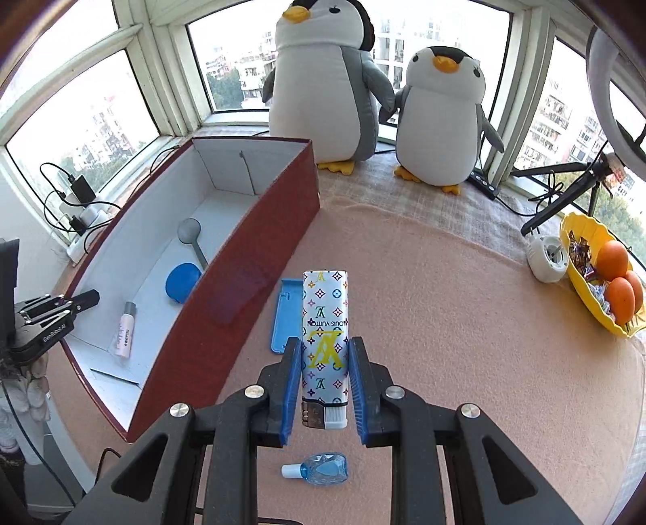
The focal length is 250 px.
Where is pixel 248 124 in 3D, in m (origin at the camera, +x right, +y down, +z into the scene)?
(-0.174, -0.356, 0.472)

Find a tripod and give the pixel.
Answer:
(565,194)

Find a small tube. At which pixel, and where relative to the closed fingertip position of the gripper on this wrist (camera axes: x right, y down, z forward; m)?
[124,329], offset (-0.247, 0.024, 0.099)

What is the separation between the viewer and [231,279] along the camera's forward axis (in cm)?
18.6

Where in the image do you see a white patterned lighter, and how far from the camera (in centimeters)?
[325, 323], 11.6 centimeters

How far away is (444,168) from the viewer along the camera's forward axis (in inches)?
11.56

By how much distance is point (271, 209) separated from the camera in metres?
0.207

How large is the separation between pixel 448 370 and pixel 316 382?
165mm

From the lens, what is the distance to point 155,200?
0.258m

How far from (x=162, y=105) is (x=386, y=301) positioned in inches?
27.10

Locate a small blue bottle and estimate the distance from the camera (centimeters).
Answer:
[323,473], 16.3 centimeters

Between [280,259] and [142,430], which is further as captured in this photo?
[280,259]

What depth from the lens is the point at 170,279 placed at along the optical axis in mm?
261

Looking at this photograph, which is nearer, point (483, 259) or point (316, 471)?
point (316, 471)

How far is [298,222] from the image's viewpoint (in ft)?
0.883

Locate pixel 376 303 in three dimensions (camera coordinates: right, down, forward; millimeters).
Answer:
(53, 24, 249)

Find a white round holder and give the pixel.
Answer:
(547,259)

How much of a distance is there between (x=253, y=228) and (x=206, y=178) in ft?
0.732

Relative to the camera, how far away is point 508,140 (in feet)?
0.825

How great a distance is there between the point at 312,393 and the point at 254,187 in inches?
11.93

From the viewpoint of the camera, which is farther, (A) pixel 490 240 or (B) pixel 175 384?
(A) pixel 490 240

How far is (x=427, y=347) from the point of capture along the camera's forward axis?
222mm

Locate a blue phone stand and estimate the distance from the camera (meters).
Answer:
(287, 311), 0.247 meters
